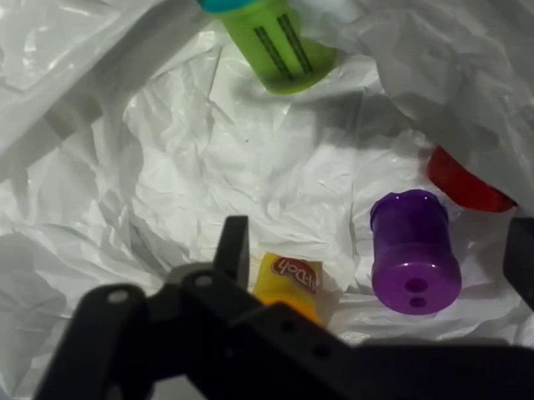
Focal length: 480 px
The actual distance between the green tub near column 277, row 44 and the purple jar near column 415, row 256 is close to 0.13 metres.
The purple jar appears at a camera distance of 0.24 metres.
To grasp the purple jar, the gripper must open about 0.04 metres.
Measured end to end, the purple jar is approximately 0.07 metres.
